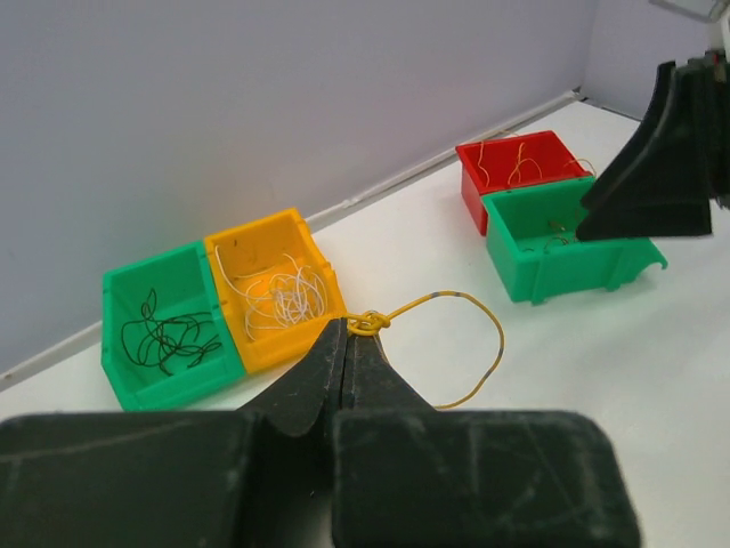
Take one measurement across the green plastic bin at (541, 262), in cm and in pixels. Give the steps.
True size ~ 13.2 cm
Edge pixels: (564, 182), (582, 289)
Size in the image = sqrt((582 - 564)**2 + (289 - 182)**2) = 109 px
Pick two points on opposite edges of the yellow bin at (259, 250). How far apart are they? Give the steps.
True size ~ 11.9 cm
Edge pixels: (222, 307), (332, 270)
Size in the image = sqrt((332 - 222)**2 + (307 - 270)**2) = 116 px
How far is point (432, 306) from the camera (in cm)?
52.6
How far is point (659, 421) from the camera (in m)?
0.40
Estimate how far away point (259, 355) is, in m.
0.46
